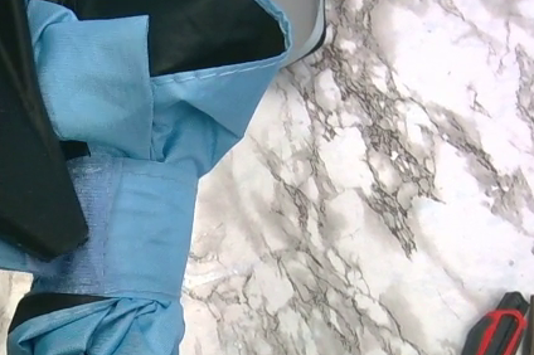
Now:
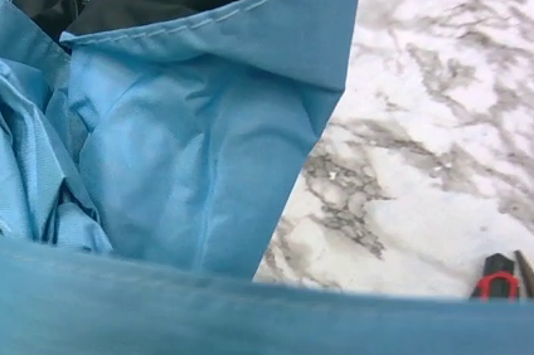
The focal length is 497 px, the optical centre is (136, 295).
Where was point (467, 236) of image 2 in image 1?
[495, 264]
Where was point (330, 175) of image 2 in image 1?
[392, 154]
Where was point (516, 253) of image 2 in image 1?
[532, 297]
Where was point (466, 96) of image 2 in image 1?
out of view
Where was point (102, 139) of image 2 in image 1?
out of view
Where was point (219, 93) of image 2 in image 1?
out of view
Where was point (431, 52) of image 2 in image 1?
out of view
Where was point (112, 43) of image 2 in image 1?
out of view
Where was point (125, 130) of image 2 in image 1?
out of view
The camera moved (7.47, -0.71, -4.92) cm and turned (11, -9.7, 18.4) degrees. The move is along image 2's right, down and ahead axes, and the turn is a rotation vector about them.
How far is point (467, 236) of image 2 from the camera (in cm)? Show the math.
Match in image 1: (495, 264)
Lens distortion: small
Corrected for the turn = (495, 264) rotated by (-11, 9.7, -18.4) degrees = (615, 219)
Parallax in x = 615 − 467 = 148 px
Pixels from centre = 615 − 136 = 479 px
Depth = (focal length × move right − pixels from centre × move ahead) ÷ parallax = (497 × 7.47 − 479 × (-4.92)) ÷ 148 = (3712.59 − (-2356.68)) ÷ 148 = 6069.27 ÷ 148 = 41.0 cm
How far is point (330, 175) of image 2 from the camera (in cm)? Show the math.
Match in image 1: (392, 154)
Lens distortion: small
Corrected for the turn = (392, 154) rotated by (-11, 9.7, -18.4) degrees = (443, 153)
Parallax in x = 443 − 330 = 113 px
Pixels from centre = 443 − 136 = 307 px
Depth = (focal length × move right − pixels from centre × move ahead) ÷ parallax = (497 × 7.47 − 307 × (-4.92)) ÷ 113 = (3712.59 − (-1510.44)) ÷ 113 = 5223.03 ÷ 113 = 46.2 cm
